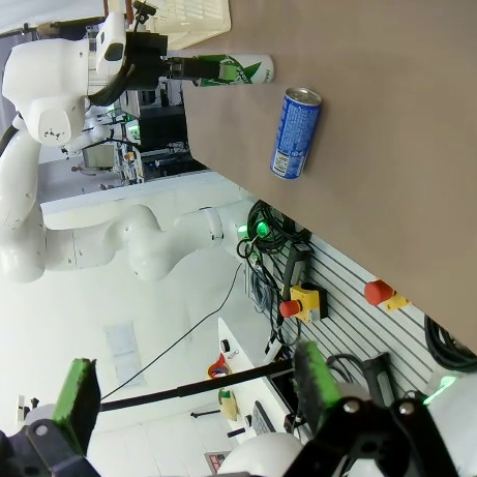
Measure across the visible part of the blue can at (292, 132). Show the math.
True size ≈ 5.1 cm
Edges: (277, 129), (312, 137)
Apparent size = √((312 − 277)² + (137 − 129)²) = 36 px
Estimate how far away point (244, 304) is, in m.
1.386
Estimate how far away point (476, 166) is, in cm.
26.9
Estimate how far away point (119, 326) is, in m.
2.171
